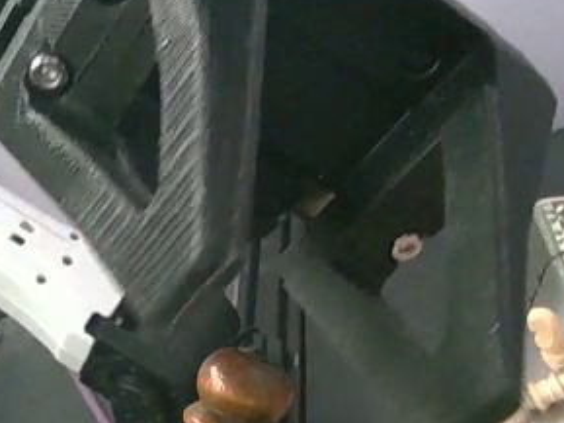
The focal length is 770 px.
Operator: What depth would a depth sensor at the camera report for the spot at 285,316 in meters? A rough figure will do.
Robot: ~0.60 meters
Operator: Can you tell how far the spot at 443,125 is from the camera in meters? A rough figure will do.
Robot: ~0.15 meters
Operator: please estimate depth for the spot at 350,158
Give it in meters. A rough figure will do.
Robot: ~0.17 meters
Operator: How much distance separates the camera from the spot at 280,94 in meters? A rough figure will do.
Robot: ~0.16 meters
